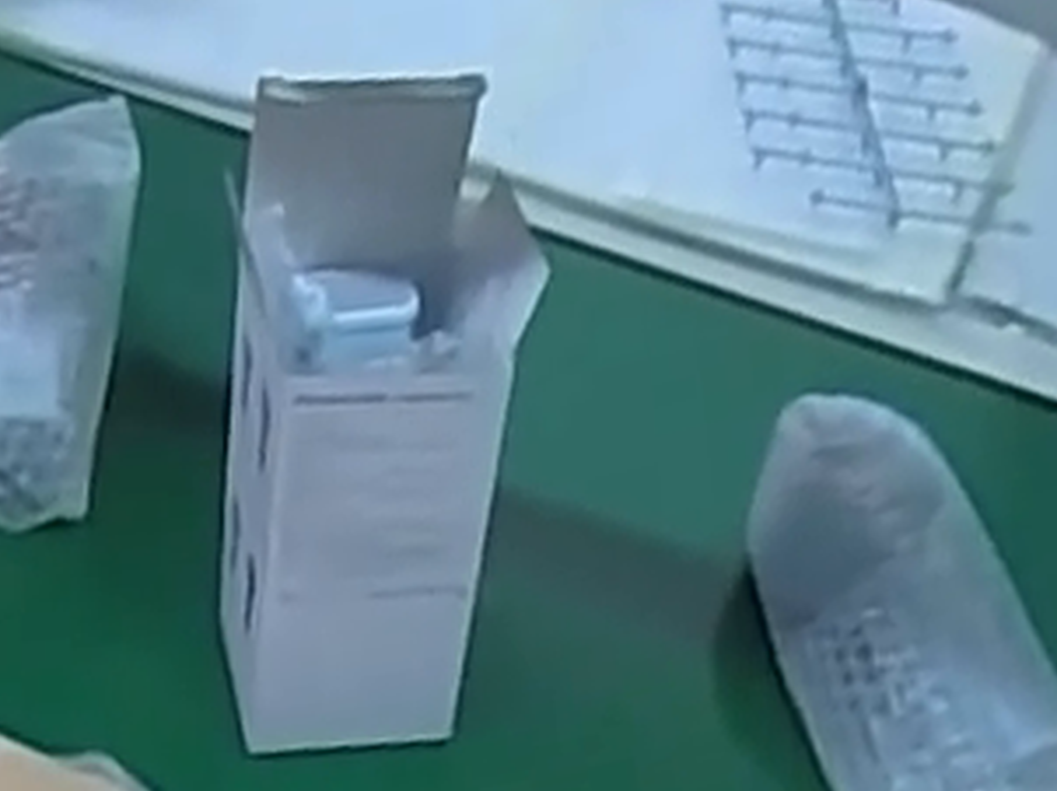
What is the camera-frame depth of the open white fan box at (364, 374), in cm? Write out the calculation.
Opposite edges: (402, 79), (360, 750)
True size parallel to the image plane ≈ 21.9 cm
Size in the image = sqrt((402 - 360)^2 + (750 - 79)^2) = 672 px
Focal length ≈ 2050 px
Depth = focal length * true size / size in the image = 2050 * 21.9 / 672 = 66.8 cm
